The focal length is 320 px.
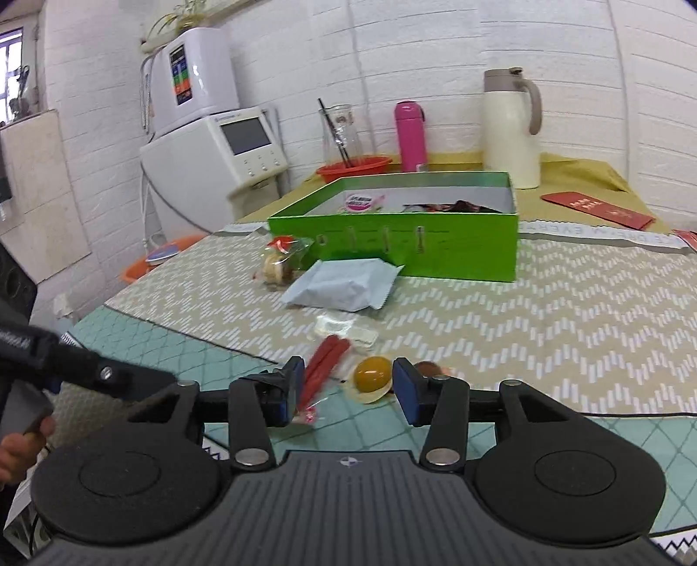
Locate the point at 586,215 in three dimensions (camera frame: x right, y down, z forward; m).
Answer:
(0.376, -0.107, 0.408)

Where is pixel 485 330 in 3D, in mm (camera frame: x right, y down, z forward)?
(106, 37, 235)

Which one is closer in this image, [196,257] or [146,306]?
[146,306]

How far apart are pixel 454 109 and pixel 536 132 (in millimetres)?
234

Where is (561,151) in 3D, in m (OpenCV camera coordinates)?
(0.492, -0.304, 0.593)

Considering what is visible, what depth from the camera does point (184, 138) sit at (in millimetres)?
750

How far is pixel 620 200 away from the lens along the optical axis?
452mm

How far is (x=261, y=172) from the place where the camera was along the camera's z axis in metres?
0.820

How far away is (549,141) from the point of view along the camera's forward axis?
23.46 inches

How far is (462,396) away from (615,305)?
0.816 ft

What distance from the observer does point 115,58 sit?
2.376 ft

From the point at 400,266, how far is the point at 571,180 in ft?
1.851

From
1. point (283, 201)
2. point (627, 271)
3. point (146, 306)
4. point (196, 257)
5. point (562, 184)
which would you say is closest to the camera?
point (627, 271)

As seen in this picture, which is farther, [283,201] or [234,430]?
[283,201]

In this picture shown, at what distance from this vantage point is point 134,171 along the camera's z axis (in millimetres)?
931

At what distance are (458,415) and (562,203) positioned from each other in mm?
540

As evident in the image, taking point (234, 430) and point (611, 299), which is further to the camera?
point (611, 299)

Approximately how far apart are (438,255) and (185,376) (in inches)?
10.07

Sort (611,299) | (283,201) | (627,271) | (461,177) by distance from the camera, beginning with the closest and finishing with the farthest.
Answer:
(611,299)
(627,271)
(461,177)
(283,201)

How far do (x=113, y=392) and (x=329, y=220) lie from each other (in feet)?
0.869

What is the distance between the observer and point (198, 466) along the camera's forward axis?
49mm

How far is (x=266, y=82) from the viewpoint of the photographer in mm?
823

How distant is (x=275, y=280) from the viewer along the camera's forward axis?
13.77 inches
